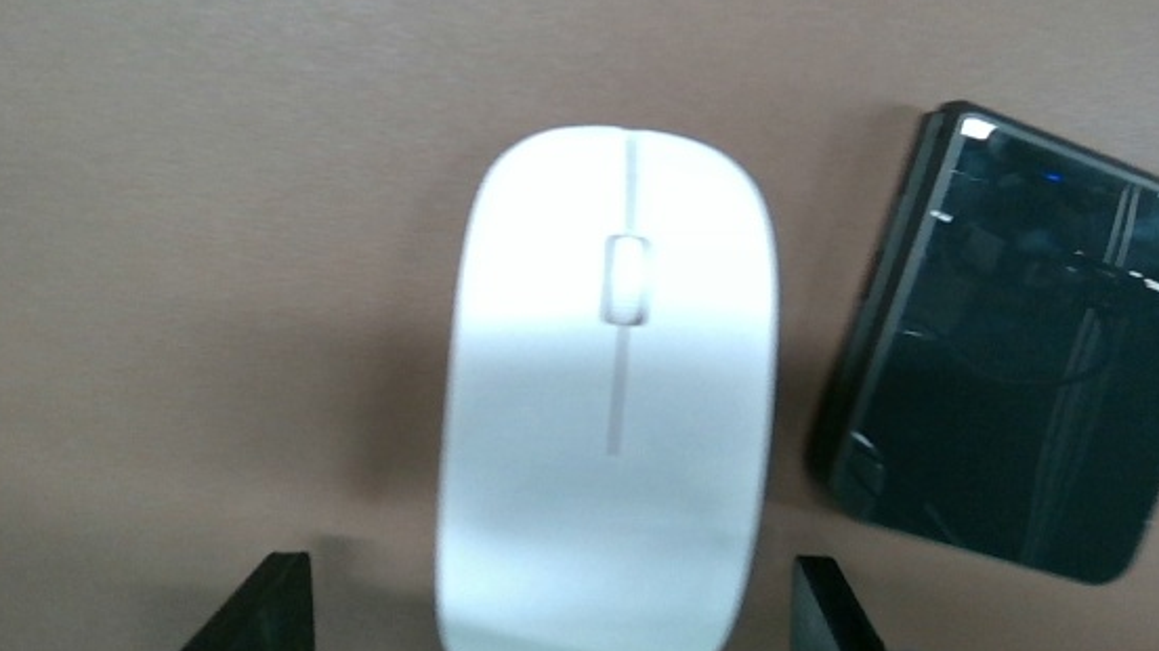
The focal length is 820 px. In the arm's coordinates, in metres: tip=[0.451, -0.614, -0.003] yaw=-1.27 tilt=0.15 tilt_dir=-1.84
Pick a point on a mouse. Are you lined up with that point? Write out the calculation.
Mouse: at (605, 448)
Where the gripper would land: (553, 575)
Gap right in the image ≈ 0.009 m
Gap up in the image ≈ 0.034 m
Image right, in the arm's axes = (cos(yaw), sin(yaw)) = (cos(-1.27), sin(-1.27)) = (0.296, -0.955)
Image up, in the arm's axes = (-sin(yaw), cos(yaw)) = (0.955, 0.296)
Move = gap right * image right + gap up * image up = 0.009 * (0.296, -0.955) + 0.034 * (0.955, 0.296) = (0.035, 0.001) m
Target = tip + move = (0.451, -0.614) + (0.035, 0.001) = (0.486, -0.613) m
Distance to move = sqrt(0.035^2 + 0.001^2) = 0.035 m
Lined up (within 0.02 m)? 0.035 >= 0.02, so no
